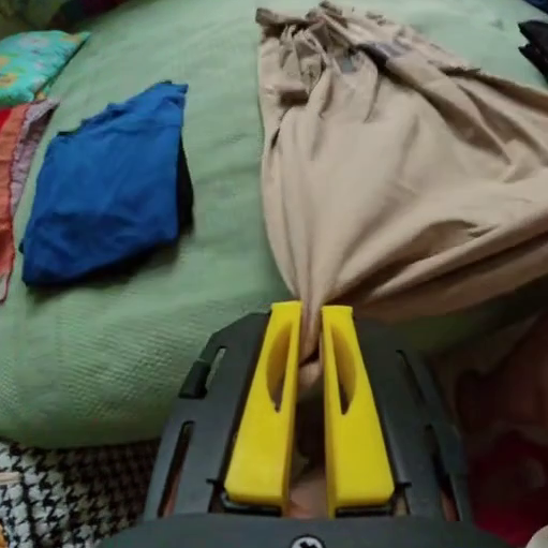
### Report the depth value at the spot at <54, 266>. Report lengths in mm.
439 millimeters.

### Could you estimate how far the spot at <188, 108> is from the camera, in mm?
551 millimeters.

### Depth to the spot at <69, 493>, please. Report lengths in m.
0.402 meters.

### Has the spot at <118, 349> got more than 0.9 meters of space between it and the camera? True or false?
False.

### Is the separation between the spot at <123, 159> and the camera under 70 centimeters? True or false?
True.

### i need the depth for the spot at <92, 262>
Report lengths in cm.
43.8 centimeters.

